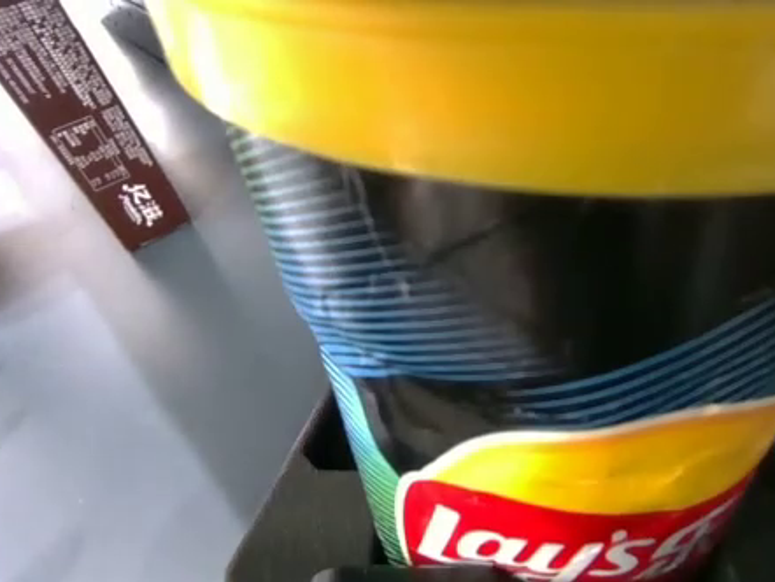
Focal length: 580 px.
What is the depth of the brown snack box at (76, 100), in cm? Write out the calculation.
True span ≈ 4.4 cm
Endpoints: (37, 131), (105, 79)
Span in pixels = √((105 - 37)² + (131 - 79)²) = 86 px
Depth = focal length · true span / span in pixels = 580 · 4.4 / 86 = 29.7 cm
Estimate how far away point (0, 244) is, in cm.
38.9
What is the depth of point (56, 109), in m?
0.300
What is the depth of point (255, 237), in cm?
36.3
